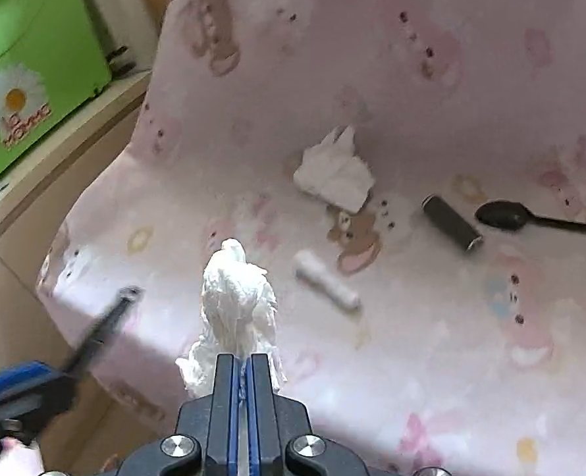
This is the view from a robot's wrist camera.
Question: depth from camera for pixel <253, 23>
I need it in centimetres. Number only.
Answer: 29.3

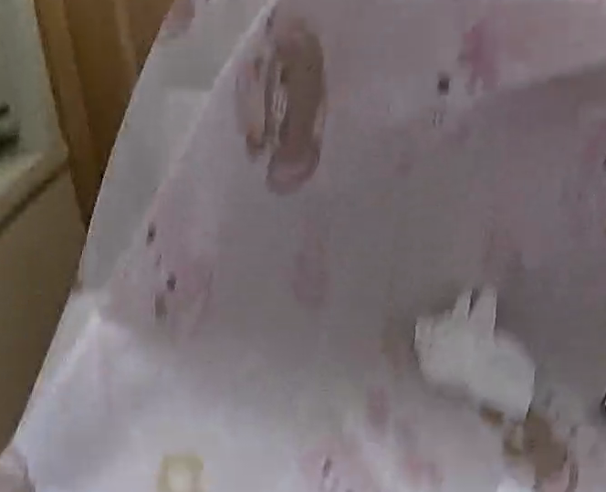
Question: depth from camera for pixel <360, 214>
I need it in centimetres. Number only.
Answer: 31.7

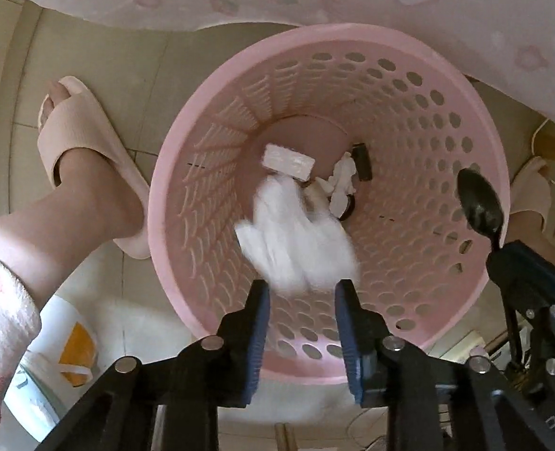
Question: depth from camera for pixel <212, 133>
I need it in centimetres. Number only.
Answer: 17.4

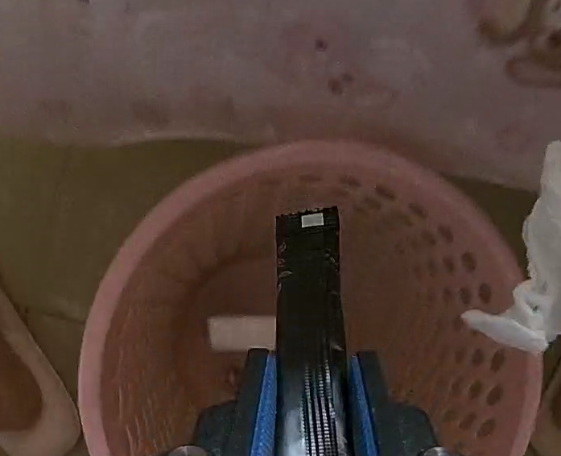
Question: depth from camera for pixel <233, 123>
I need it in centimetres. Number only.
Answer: 27.5

